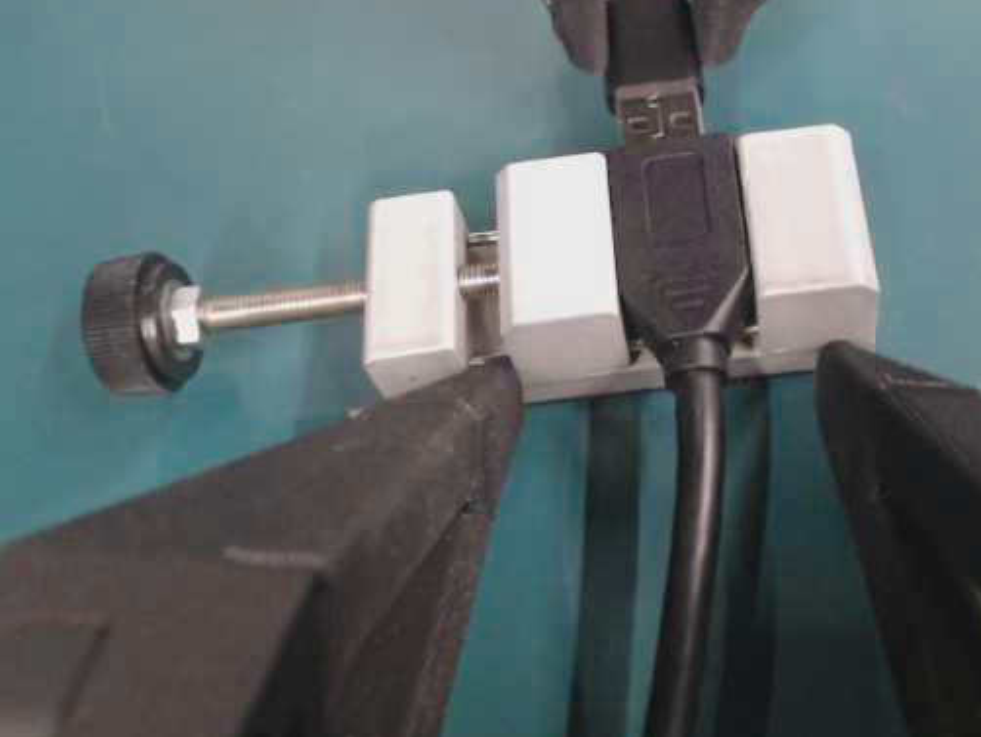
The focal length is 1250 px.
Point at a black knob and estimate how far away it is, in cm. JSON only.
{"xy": [137, 356], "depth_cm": 13.9}
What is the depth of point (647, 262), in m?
0.152
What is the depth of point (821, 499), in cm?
14.0
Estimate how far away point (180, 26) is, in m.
0.186
